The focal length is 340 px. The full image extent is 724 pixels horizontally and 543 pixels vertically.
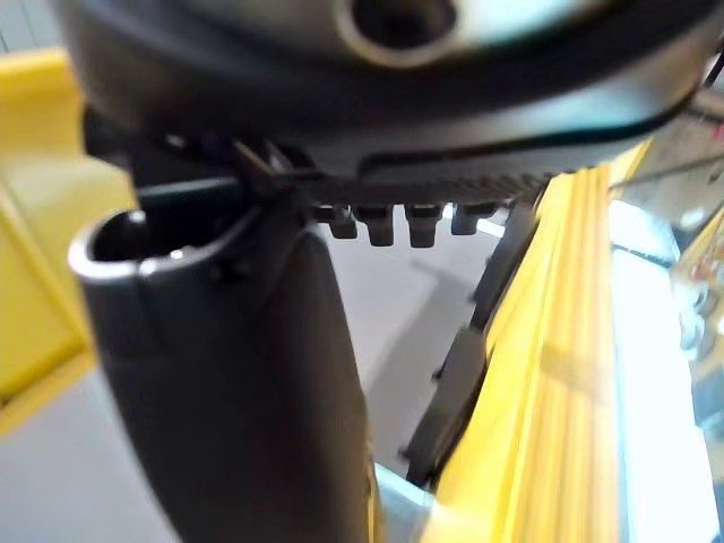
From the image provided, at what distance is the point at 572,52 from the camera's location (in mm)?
50

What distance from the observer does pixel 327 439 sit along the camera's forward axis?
0.065m

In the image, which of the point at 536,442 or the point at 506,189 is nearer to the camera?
the point at 506,189

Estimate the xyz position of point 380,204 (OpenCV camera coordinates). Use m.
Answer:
(0.003, -0.018, 0.084)

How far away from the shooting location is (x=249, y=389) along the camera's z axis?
5.3cm

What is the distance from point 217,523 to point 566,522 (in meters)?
0.117

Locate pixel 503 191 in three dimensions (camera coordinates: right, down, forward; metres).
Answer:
(0.029, -0.019, 0.074)

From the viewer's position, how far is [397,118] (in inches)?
2.29

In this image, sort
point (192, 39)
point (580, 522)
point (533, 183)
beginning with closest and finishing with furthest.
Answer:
point (192, 39) → point (533, 183) → point (580, 522)

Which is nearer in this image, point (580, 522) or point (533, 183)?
point (533, 183)

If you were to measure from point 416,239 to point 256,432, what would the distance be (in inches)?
4.39

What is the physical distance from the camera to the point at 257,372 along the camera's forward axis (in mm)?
53

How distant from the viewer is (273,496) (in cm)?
6.2

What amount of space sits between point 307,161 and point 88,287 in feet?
0.128

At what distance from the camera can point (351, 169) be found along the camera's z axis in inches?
2.64

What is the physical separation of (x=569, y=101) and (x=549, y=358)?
136mm

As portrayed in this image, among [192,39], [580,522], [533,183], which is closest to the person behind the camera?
[192,39]

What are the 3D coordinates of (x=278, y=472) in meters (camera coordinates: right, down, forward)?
(-0.016, 0.034, 0.060)

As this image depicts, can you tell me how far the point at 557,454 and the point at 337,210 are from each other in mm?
126

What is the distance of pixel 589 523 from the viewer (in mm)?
118

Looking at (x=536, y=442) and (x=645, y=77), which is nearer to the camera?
(x=645, y=77)

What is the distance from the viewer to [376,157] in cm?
6.5
